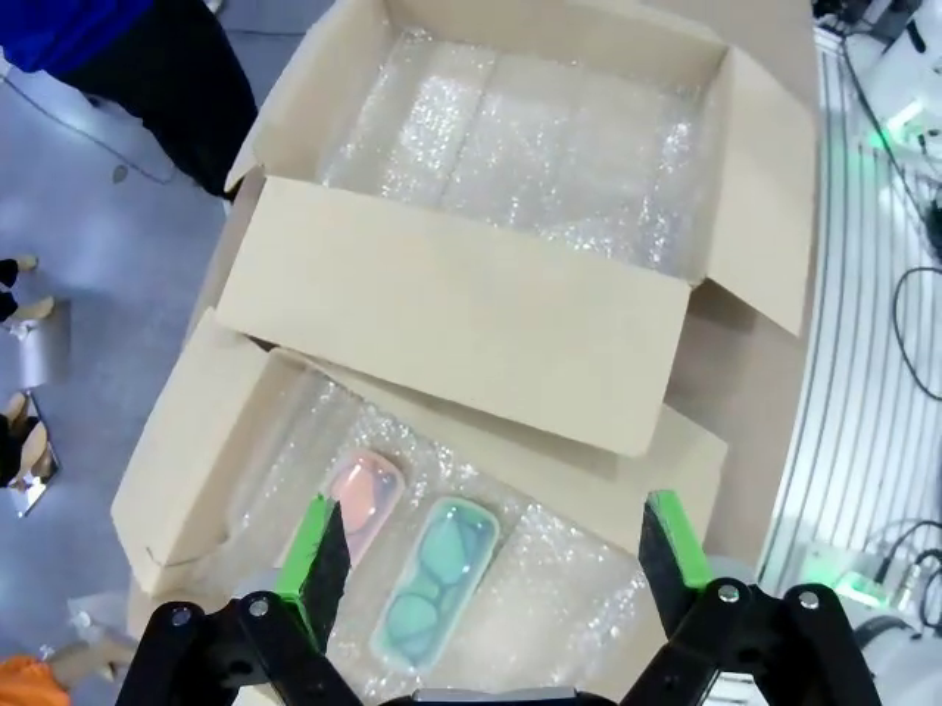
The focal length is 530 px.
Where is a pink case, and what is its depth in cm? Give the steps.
Position in the image: (368, 486)
Edge pixels: (329, 487), (384, 522)
Apparent size = sqrt((384 - 329)^2 + (522 - 487)^2) = 65 px
Actual size: about 5.8 cm
Depth = focal length * actual size / apparent size = 530 * 5.8 / 65 = 47.3 cm
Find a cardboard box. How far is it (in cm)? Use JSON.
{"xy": [527, 312], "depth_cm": 37.1}
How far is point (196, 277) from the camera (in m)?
1.50
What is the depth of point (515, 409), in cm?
35.9
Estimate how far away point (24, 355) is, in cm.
153.2
